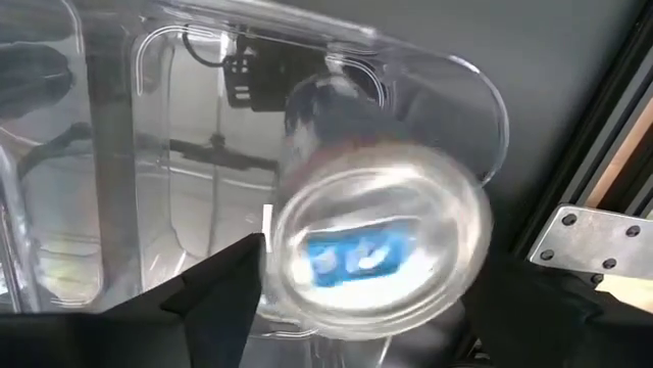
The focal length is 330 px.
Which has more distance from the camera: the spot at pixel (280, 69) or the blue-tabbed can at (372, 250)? The spot at pixel (280, 69)
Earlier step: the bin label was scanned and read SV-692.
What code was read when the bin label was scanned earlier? The bin label read SV-692.
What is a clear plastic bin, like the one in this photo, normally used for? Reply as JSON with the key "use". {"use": "holding or storing items"}
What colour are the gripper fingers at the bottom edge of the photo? Black
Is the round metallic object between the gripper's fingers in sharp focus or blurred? It is blurred.
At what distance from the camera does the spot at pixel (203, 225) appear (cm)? Approx. 23 centimetres
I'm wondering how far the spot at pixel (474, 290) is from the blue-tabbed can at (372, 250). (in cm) Approx. 3 centimetres
